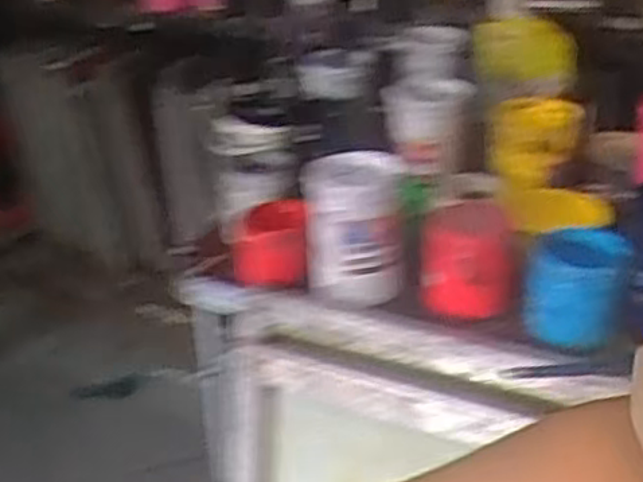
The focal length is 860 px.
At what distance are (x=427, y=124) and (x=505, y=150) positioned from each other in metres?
0.133

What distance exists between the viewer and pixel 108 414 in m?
1.951

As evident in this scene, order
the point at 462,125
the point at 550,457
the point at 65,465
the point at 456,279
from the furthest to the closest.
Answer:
the point at 65,465 > the point at 462,125 > the point at 456,279 > the point at 550,457

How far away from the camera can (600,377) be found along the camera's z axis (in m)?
0.808

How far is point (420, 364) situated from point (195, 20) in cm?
133.4

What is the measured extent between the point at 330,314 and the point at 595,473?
1.931ft

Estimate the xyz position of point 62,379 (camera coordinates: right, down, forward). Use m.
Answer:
(-0.632, 0.336, 2.092)

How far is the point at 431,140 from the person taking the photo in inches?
45.45

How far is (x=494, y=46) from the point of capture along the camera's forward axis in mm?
1316

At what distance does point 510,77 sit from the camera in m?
1.303

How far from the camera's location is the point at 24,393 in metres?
2.124

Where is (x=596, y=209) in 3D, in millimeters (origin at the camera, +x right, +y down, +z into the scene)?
(343, -40, 1078)

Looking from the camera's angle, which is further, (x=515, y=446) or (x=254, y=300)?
(x=254, y=300)

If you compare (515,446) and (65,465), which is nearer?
(515,446)

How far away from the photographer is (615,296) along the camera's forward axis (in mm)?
846

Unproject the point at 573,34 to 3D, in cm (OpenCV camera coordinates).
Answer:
(40.5, -33.1, 138.2)

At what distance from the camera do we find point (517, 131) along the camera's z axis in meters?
1.085

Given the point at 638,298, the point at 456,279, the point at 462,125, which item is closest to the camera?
the point at 638,298

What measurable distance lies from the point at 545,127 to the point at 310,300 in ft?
1.275

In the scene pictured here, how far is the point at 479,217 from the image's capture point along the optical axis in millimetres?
977

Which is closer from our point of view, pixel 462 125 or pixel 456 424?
pixel 456 424

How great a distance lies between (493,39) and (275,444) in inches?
28.31

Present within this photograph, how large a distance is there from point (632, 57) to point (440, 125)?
20.39 inches
